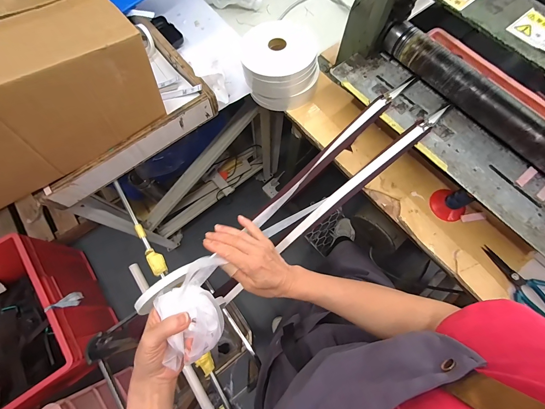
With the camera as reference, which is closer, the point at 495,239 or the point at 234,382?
the point at 495,239

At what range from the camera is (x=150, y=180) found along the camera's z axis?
924 millimetres

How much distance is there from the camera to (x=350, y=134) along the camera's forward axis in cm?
51.4

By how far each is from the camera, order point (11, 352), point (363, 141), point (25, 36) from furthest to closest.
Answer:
point (11, 352) > point (363, 141) > point (25, 36)

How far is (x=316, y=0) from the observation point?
0.842 meters

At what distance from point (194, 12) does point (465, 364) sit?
927 mm

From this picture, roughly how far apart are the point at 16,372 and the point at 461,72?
5.667 ft

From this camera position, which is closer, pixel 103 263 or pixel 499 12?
pixel 499 12

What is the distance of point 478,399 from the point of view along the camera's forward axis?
18.4 cm

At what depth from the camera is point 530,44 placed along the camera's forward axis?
356 mm

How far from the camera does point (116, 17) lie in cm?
40.3

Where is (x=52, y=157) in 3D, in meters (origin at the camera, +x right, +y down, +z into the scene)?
(-0.374, -0.080, 0.436)

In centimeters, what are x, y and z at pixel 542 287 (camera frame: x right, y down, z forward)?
(50.1, 15.4, 47.8)

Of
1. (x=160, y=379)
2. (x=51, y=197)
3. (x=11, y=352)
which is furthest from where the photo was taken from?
(x=11, y=352)

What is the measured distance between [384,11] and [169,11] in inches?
23.19

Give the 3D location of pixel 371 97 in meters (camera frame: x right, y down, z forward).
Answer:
(0.199, -0.215, 0.520)

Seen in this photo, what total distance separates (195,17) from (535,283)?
1004mm

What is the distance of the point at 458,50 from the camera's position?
1134 mm

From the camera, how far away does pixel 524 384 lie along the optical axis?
183 mm

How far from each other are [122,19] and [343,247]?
2.240ft

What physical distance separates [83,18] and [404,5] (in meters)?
0.546

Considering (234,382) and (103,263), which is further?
(103,263)

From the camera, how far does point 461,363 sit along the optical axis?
0.665ft
